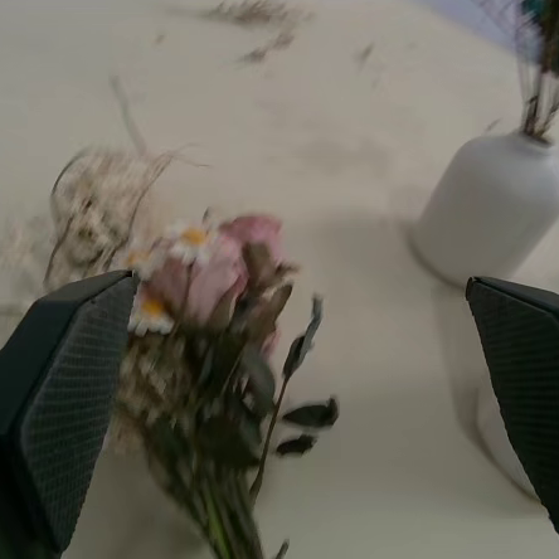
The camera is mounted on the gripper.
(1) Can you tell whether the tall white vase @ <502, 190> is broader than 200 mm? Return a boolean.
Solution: false
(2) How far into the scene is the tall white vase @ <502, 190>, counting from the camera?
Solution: Depth: 28.4 cm.
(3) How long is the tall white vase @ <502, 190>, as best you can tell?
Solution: Estimated 9.7 cm.
